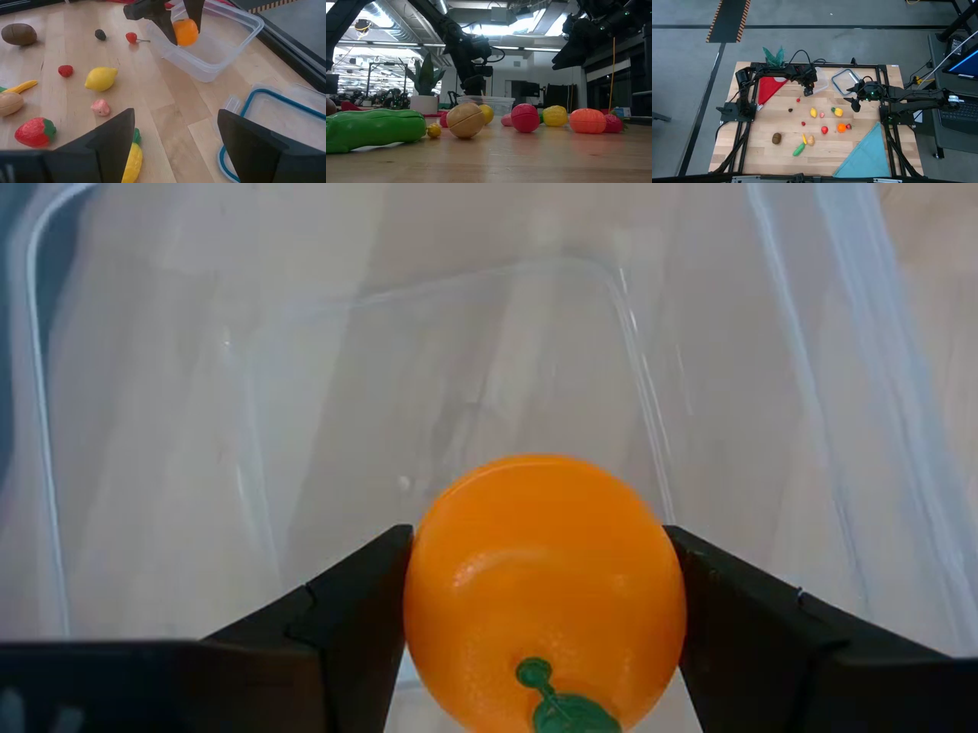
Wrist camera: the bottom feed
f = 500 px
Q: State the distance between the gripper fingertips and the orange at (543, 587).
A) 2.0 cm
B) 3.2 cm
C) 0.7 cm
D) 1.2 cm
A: B
